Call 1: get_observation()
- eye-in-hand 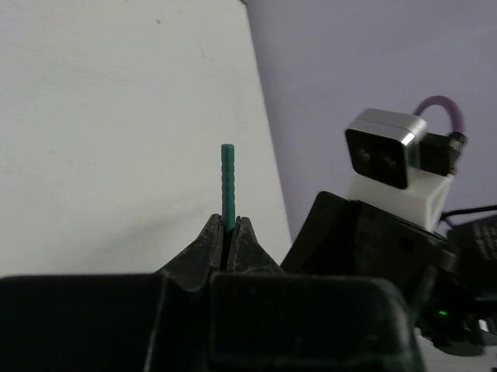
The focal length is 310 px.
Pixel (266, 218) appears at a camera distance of 64.8cm.
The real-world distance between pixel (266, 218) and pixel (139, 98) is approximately 37.9cm.
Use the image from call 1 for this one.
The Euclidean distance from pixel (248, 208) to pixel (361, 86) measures 42.6cm.
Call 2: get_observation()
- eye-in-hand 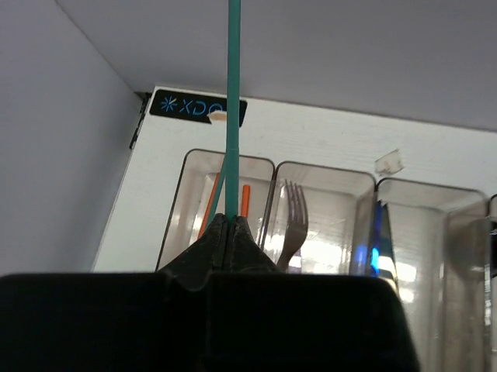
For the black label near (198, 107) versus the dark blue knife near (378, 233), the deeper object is the black label.
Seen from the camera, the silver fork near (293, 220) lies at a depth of 28.9cm.
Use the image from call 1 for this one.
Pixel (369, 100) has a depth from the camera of 73.0cm.
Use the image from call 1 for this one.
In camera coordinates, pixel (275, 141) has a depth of 83.1cm.
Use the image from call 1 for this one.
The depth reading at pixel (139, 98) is 35.5cm.
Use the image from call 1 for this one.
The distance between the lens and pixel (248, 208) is 57.7cm.
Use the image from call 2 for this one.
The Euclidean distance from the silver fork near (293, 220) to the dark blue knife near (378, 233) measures 7.6cm.
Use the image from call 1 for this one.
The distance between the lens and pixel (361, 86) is 73.3cm.
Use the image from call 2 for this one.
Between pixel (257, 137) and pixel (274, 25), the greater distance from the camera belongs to pixel (257, 137).
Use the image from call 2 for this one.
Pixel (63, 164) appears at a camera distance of 29.5cm.
